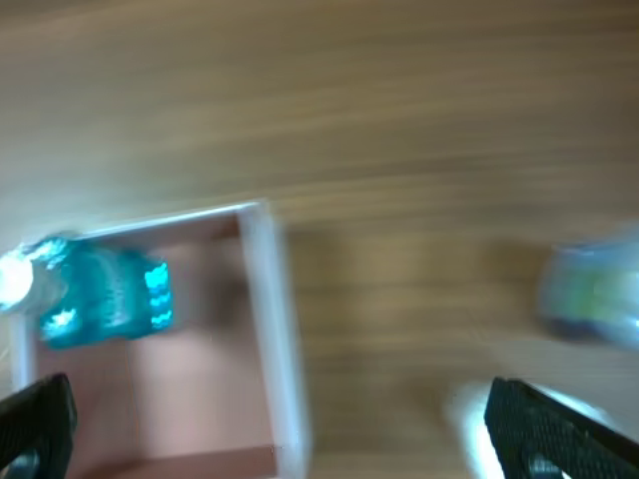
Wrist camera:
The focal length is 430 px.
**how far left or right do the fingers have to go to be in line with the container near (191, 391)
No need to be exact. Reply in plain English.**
I'd say 0.09 m to the left.

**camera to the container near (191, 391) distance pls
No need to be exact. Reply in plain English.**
Depth: 0.38 m.

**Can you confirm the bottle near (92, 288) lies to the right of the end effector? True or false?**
false

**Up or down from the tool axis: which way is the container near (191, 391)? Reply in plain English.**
Go down.

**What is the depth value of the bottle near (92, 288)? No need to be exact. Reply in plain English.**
Roughly 0.28 m from the viewpoint.

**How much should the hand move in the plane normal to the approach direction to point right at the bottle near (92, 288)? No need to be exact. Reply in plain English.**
You'd move 0.13 m to the left and 0.07 m down.

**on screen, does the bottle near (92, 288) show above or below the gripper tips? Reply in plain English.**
In the image, the bottle near (92, 288) is above the gripper tips.

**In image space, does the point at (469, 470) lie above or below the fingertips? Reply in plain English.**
In the photo, the point at (469, 470) is below the fingertips.

